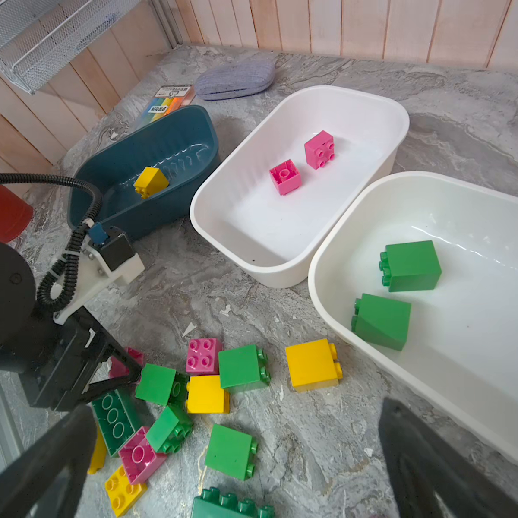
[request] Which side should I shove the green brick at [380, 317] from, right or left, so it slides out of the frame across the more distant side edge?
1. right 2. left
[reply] 1. right
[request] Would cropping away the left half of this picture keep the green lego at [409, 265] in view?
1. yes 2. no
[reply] 1. yes
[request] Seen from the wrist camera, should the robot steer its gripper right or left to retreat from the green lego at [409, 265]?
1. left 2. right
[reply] 1. left
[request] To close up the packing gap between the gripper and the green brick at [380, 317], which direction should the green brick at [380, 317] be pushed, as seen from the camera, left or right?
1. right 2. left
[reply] 2. left
